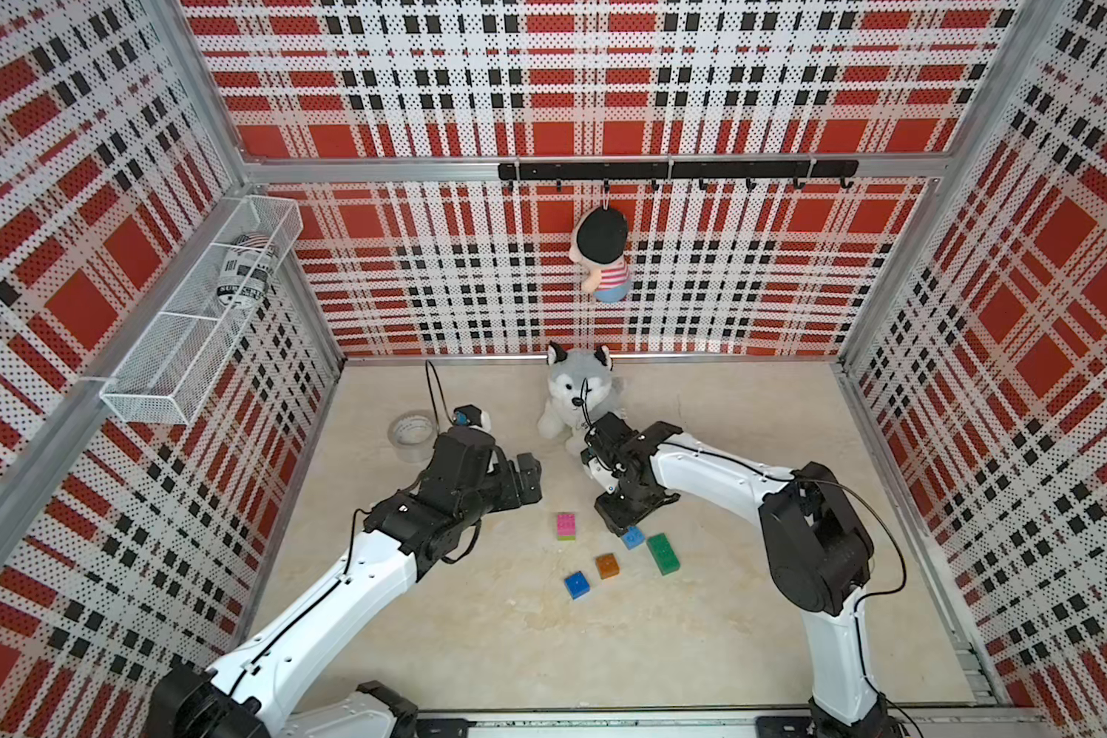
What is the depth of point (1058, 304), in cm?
74.3
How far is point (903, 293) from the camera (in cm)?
108.8
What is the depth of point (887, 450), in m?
1.14
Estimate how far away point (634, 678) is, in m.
0.82
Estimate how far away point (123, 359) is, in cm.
64.6
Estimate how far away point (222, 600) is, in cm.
87.8
